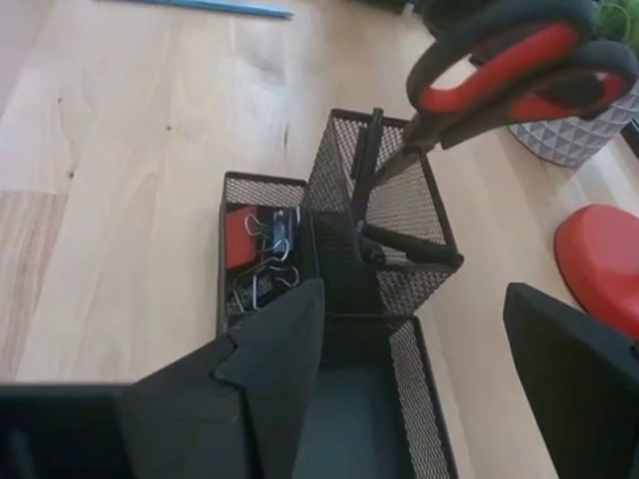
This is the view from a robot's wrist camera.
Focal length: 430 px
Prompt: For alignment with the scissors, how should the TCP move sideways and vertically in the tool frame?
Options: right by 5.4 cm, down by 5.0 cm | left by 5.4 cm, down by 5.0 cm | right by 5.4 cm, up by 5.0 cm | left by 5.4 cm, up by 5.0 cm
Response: right by 5.4 cm, up by 5.0 cm

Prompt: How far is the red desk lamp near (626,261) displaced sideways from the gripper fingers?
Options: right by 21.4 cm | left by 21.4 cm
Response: right by 21.4 cm

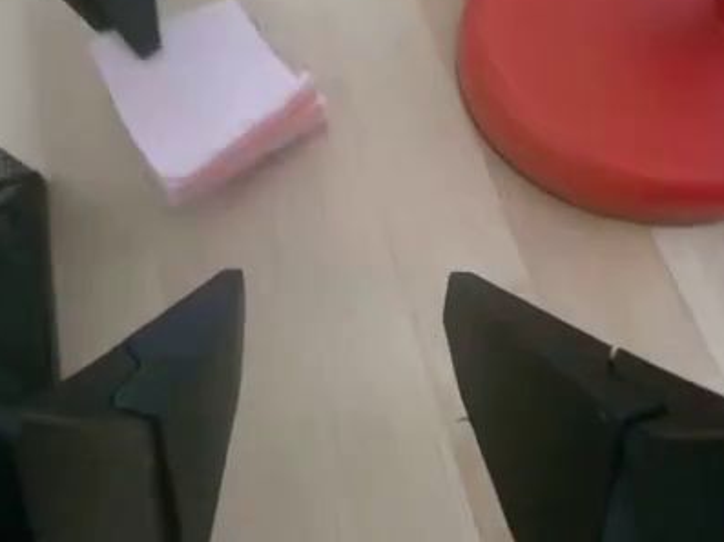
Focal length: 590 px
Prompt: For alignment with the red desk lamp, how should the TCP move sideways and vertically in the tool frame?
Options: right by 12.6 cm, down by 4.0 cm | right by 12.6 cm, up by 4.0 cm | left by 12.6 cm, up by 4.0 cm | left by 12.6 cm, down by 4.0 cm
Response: right by 12.6 cm, up by 4.0 cm

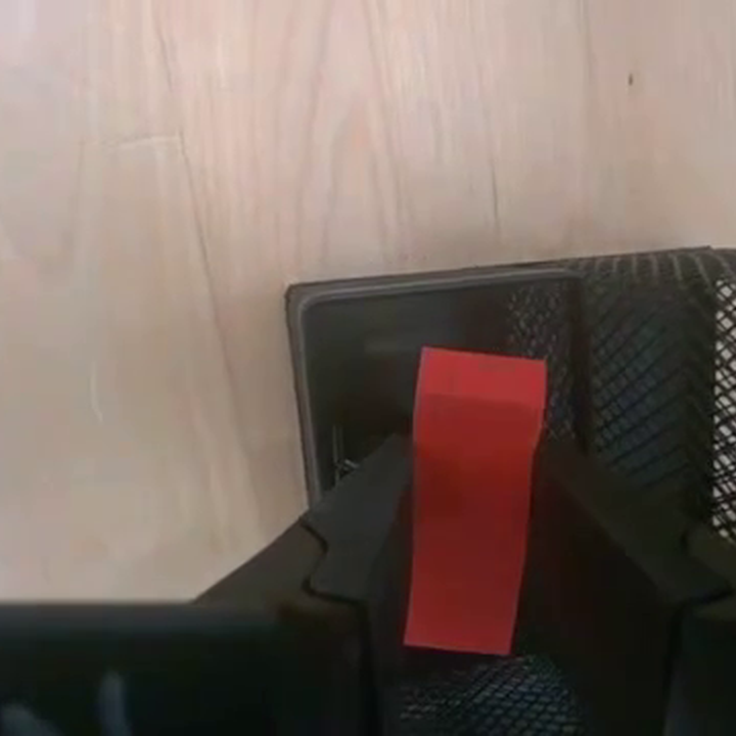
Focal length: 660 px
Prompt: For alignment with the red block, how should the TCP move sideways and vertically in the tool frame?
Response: Left by 0.2 cm, down by 0.4 cm

